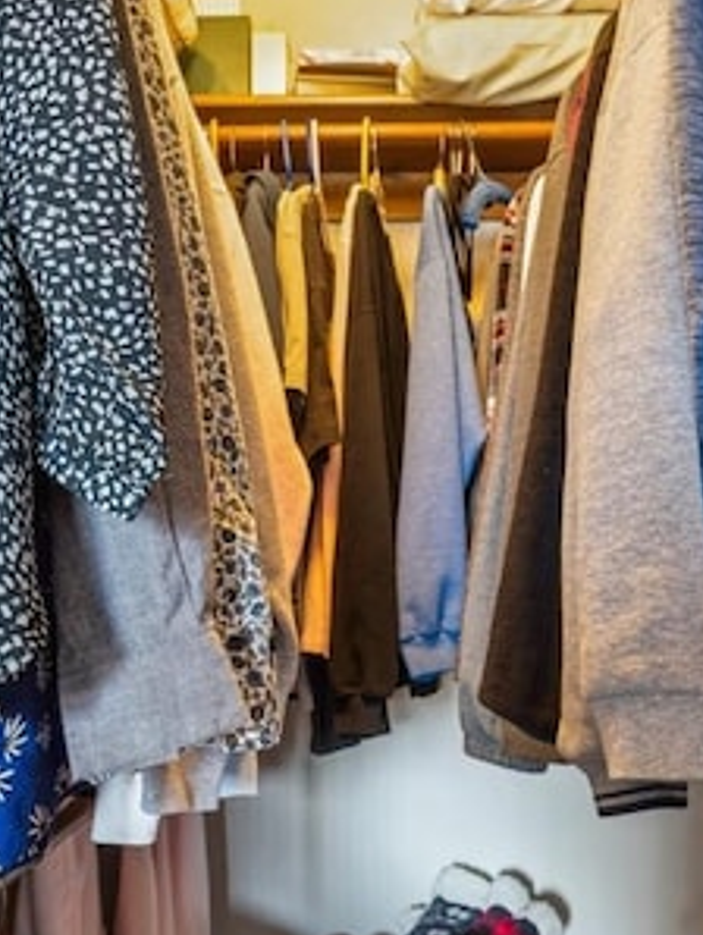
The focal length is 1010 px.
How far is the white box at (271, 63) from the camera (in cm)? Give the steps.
Opposite edges: (272, 30), (271, 96)
True size ~ 10.6 cm
Size in pixels = sqrt((272 - 271)**2 + (96 - 30)**2) = 66 px
Depth = focal length * true size / size in pixels = 1010 * 10.6 / 66 = 162.2 cm
